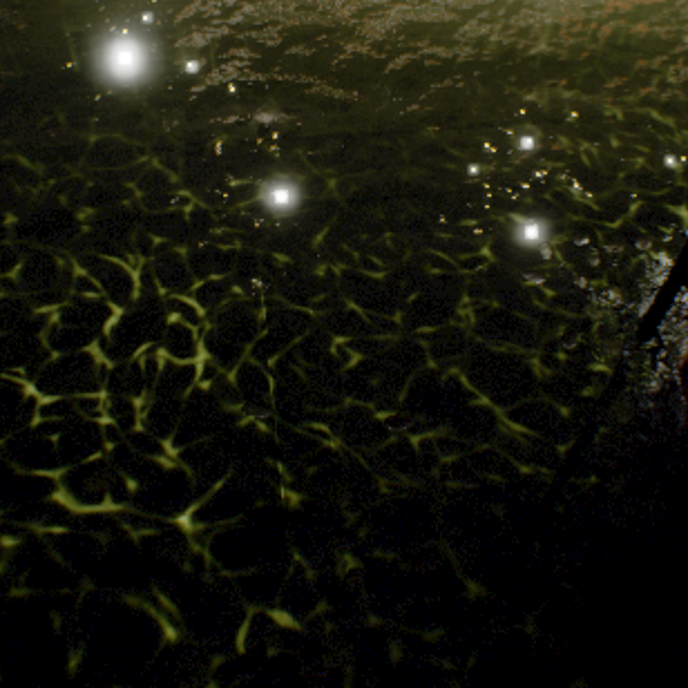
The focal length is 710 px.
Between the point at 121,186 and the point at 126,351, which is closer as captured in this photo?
the point at 126,351

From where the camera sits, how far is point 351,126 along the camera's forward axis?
436 inches

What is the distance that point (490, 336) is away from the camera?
31.5 feet

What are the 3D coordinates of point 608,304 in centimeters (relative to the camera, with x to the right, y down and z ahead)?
(356, -59, 975)

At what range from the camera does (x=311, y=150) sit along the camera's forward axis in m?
10.9

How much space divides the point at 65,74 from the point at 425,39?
585 centimetres

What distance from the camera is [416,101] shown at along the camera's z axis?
37.2 ft

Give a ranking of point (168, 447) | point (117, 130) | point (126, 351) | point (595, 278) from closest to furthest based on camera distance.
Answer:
point (168, 447), point (126, 351), point (595, 278), point (117, 130)

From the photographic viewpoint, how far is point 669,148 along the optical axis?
11.5 metres

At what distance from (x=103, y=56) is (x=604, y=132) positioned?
8.27m

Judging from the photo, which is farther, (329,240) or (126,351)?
(329,240)

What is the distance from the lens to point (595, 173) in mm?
11111

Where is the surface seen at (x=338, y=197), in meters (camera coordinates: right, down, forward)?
(-0.08, -2.24, 10.57)

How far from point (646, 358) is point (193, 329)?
579 cm

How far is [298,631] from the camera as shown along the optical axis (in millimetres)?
7235

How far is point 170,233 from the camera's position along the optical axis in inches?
400

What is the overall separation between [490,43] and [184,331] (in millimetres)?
6934

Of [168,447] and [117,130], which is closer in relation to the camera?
[168,447]

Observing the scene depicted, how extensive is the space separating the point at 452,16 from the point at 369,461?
23.2 feet

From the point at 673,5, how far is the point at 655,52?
0.82 meters

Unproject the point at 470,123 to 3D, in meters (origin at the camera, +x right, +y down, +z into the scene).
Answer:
(2.08, -3.62, 11.27)

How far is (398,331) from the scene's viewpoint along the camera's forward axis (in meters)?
9.58

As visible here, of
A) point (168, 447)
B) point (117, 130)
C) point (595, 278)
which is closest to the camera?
point (168, 447)
